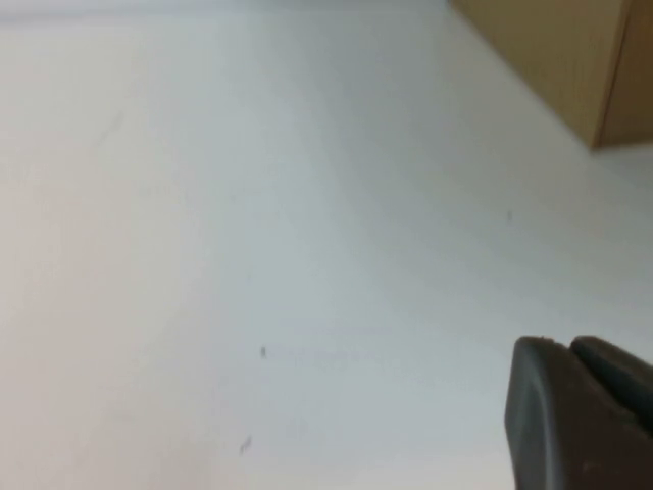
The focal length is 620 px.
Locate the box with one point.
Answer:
(557, 60)

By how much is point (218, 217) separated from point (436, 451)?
0.602 ft

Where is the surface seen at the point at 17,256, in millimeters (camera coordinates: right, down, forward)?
(-163, 3, 329)

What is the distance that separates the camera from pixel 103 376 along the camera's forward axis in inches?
10.30

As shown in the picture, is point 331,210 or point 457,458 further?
point 331,210

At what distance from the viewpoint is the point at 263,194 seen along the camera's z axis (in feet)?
1.19

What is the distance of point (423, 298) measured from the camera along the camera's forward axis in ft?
0.95

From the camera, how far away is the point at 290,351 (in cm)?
26.7

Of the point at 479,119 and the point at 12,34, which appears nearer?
the point at 479,119

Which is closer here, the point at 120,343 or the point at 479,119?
the point at 120,343

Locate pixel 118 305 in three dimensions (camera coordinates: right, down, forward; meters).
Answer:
(-0.100, 0.026, 0.296)

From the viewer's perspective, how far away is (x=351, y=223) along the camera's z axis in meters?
0.34

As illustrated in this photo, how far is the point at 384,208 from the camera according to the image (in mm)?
345

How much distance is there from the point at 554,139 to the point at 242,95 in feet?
0.74

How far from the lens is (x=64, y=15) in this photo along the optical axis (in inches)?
24.87

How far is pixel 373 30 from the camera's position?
54.6 cm

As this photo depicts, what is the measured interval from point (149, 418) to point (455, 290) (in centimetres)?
14.6

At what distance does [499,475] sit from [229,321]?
133 mm
